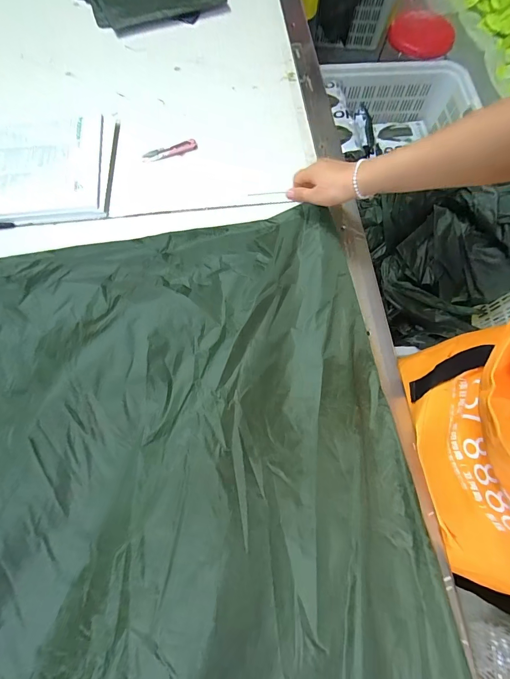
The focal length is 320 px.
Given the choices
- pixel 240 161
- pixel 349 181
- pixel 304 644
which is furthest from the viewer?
pixel 240 161

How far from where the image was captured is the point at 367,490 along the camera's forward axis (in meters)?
0.414

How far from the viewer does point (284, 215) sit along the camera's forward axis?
533mm

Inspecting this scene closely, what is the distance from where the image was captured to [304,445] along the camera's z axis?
41.3cm

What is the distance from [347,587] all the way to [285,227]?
1.618ft

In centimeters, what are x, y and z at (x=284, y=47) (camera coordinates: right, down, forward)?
(6.2, -61.2, 67.7)

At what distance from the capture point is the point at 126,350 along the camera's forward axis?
43.3 cm

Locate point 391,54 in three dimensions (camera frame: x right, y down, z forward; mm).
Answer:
(550, -1154, 1306)

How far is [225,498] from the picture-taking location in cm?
37.7

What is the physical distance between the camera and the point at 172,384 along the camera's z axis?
427 millimetres

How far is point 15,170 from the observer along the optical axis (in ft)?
1.823

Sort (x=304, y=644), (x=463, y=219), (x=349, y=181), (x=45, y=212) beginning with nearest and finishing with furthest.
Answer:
(x=304, y=644), (x=349, y=181), (x=45, y=212), (x=463, y=219)

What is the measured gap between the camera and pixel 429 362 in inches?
18.58

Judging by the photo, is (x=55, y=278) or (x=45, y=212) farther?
(x=45, y=212)

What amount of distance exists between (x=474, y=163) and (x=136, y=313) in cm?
44.3

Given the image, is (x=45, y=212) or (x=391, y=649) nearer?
(x=391, y=649)

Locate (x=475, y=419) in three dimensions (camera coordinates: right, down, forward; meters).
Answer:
(0.232, 0.084, 0.339)

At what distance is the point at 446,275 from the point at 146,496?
1.119 meters

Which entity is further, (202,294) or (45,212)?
(45,212)

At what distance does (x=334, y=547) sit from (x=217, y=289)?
0.366 metres

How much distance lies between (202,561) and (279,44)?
0.929m

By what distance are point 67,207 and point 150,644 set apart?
23.78 inches

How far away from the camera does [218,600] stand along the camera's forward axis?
340 millimetres
